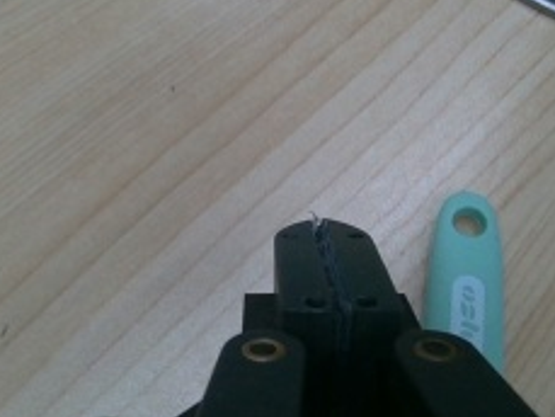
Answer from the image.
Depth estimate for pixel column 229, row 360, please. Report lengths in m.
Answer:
Its depth is about 0.069 m.
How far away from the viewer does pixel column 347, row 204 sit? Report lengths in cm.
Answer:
Somewhere near 13.6 cm.
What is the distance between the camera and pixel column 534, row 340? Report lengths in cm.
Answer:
The camera is 12.0 cm from pixel column 534, row 340.
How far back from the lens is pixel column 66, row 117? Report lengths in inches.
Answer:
I'd estimate 6.0 in.
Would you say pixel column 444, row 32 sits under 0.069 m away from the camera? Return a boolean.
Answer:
False
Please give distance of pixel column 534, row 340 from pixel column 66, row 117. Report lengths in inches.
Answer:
About 5.4 in.
